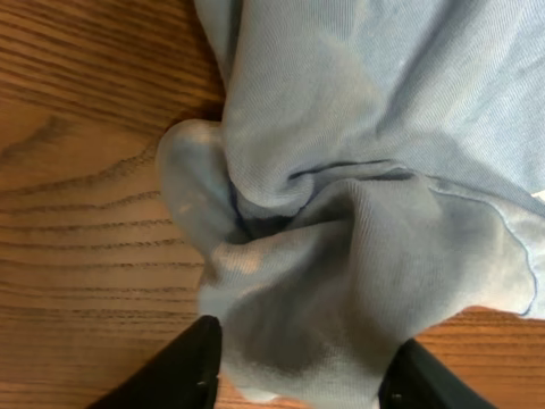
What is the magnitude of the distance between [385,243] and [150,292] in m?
0.103

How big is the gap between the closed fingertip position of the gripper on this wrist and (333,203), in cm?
4.6

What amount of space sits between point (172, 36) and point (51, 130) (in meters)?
0.051

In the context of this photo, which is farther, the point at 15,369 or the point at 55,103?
the point at 15,369

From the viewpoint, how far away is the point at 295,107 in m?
0.118

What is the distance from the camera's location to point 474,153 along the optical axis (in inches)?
5.31

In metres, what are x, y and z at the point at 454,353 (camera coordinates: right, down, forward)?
(0.096, 0.078, 0.185)

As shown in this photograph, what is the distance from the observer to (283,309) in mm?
109

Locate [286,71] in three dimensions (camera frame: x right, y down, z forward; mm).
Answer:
(5, -41, 113)

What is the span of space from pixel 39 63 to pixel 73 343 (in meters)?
0.113

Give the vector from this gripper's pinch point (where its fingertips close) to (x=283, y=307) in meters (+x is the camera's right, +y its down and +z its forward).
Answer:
(-0.003, -0.003, 0.014)

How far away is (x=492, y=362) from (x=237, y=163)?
17.9 cm

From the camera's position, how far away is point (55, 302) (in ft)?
0.506

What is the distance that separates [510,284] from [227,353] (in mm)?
125

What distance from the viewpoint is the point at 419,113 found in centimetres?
12.4

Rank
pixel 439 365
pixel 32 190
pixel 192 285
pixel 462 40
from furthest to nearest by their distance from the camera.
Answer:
pixel 192 285
pixel 32 190
pixel 462 40
pixel 439 365

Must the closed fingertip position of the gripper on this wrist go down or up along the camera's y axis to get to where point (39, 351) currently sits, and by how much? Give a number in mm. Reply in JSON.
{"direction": "down", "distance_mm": 29}

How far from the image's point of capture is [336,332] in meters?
0.088

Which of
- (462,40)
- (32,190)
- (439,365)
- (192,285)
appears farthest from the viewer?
(192,285)

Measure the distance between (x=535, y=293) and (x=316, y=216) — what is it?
11.8 centimetres

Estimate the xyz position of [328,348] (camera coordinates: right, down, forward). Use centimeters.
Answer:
(1.4, 3.4, 8.7)

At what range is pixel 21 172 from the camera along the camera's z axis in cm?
13.2

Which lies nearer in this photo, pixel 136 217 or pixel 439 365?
pixel 439 365

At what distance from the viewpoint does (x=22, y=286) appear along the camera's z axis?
150 mm

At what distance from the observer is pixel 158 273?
15.2 centimetres

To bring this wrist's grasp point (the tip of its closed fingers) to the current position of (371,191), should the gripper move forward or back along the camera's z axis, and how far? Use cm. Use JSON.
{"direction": "forward", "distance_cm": 2.1}

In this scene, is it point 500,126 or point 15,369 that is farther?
point 15,369
